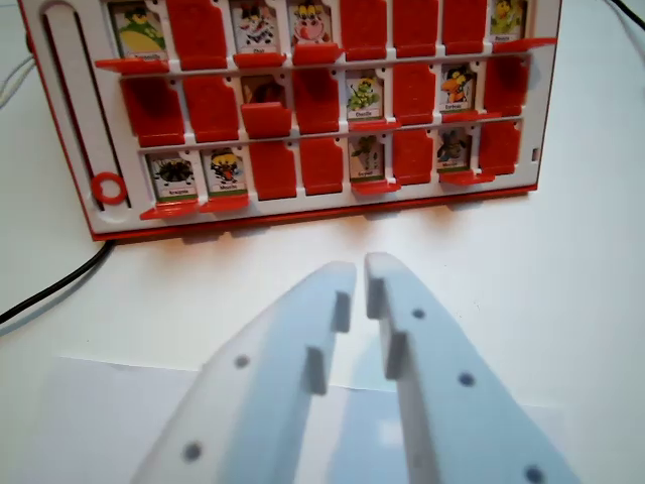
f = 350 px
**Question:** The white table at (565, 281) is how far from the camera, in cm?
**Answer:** 23.5 cm

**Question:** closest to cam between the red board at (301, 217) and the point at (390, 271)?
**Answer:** the point at (390, 271)

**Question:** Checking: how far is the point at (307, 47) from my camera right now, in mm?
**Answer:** 192 mm

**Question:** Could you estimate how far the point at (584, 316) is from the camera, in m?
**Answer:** 0.225 m

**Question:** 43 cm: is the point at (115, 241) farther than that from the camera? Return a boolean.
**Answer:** false

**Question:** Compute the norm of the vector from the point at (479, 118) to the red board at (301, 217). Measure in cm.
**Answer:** 13.5 cm

